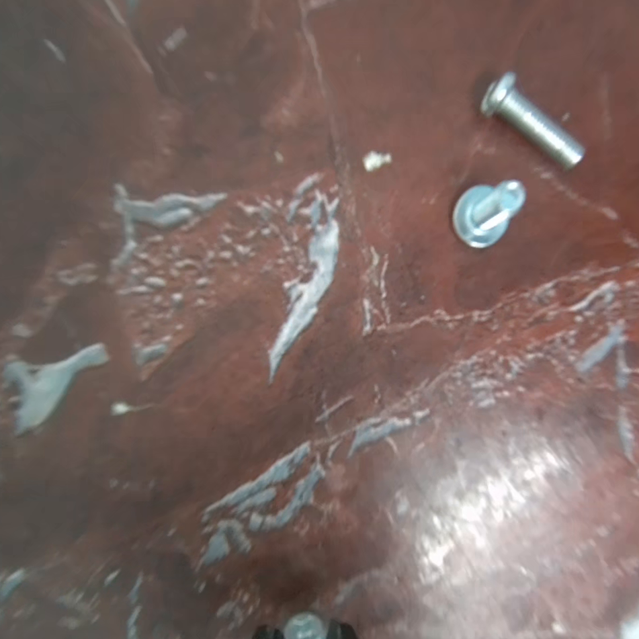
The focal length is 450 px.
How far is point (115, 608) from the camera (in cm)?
10.6
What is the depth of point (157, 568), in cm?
10.5
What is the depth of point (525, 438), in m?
0.10
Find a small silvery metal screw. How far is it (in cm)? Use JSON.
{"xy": [502, 101], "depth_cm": 8.9}
